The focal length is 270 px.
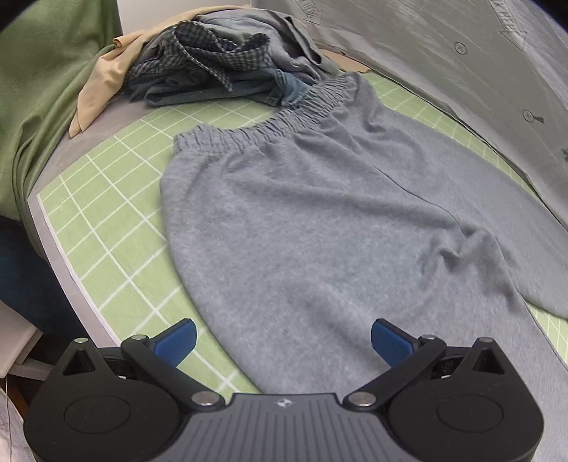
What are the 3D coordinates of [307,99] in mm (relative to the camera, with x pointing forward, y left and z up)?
(295, -32, 205)

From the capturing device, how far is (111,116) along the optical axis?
11.80 inches

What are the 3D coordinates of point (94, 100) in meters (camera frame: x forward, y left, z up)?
(0.270, 0.285, 0.241)

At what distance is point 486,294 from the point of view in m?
0.21

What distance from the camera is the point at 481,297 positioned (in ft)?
0.69

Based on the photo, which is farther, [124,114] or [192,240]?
[124,114]

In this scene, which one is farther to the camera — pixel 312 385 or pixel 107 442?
pixel 312 385

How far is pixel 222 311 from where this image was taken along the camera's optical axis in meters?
0.18

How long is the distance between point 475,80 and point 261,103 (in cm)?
43.5

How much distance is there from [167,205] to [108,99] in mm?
273

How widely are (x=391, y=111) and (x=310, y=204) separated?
11.20 inches

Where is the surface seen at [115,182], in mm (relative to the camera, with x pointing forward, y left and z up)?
(236, 180, 83)

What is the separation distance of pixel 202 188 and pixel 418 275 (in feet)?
0.71

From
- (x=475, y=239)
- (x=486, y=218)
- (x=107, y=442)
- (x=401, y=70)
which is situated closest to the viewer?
(x=107, y=442)

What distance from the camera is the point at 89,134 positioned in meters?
0.28

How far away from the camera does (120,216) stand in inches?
8.54

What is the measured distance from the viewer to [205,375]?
0.541ft

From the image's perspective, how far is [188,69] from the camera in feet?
0.98

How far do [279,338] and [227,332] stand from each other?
0.04 meters

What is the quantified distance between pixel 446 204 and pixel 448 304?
120mm

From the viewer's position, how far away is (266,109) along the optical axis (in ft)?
1.05

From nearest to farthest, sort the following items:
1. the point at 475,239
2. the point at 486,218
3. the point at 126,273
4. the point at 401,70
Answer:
the point at 126,273 → the point at 475,239 → the point at 486,218 → the point at 401,70

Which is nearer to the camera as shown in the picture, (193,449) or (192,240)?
(193,449)
